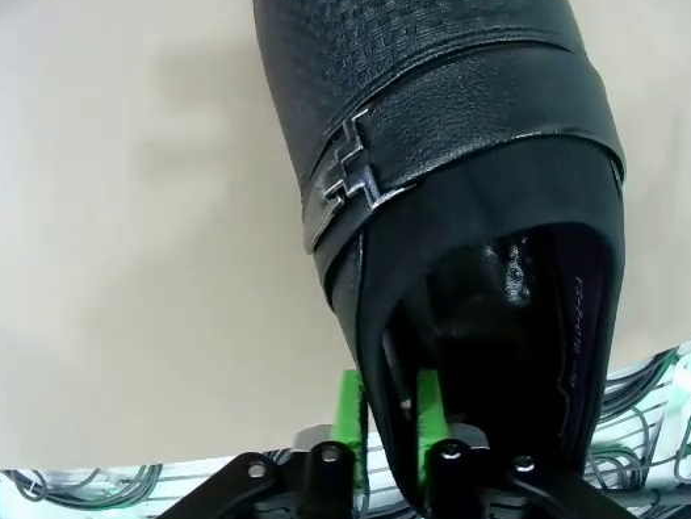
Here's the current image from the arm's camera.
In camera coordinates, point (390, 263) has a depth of 9.4 cm.
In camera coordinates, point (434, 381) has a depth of 12.8 cm.
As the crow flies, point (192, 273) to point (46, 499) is 41.6 cm.
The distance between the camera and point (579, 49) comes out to 9.7 cm.
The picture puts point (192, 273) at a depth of 18.4 cm.
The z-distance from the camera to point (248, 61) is 15.6 cm.
